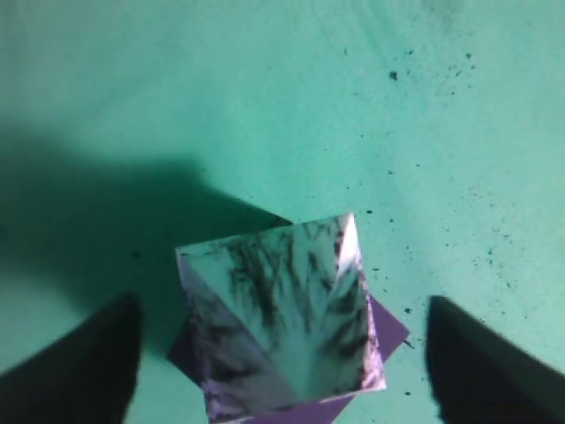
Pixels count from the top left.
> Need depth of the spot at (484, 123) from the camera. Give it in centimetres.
23.0
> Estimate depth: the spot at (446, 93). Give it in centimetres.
22.8
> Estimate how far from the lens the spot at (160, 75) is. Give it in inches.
8.2
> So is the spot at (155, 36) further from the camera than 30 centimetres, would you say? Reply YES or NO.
NO.
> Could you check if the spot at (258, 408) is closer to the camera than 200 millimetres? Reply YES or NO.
YES.
